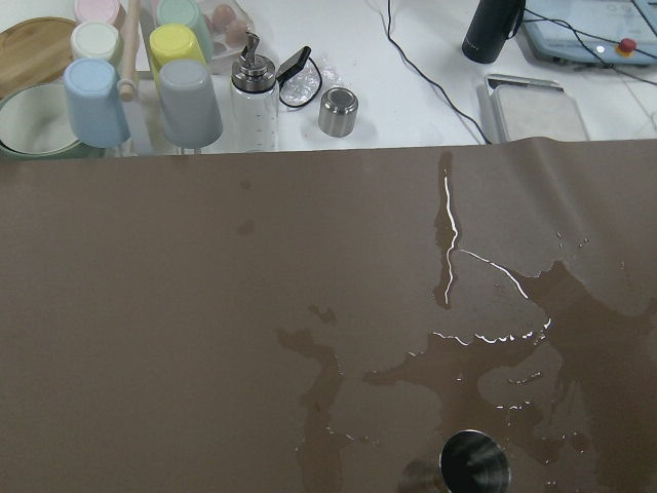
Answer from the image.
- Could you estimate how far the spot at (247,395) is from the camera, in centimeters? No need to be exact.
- Looks like 42 cm.
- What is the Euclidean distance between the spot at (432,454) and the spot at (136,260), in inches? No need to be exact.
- Straight line: 13 in.
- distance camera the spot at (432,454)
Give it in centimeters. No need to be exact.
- Maybe 42 cm.
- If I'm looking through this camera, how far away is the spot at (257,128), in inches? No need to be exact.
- It's about 23 in away.
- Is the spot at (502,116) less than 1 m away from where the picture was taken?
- yep
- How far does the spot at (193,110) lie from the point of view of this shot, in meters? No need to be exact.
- Depth: 0.55 m.
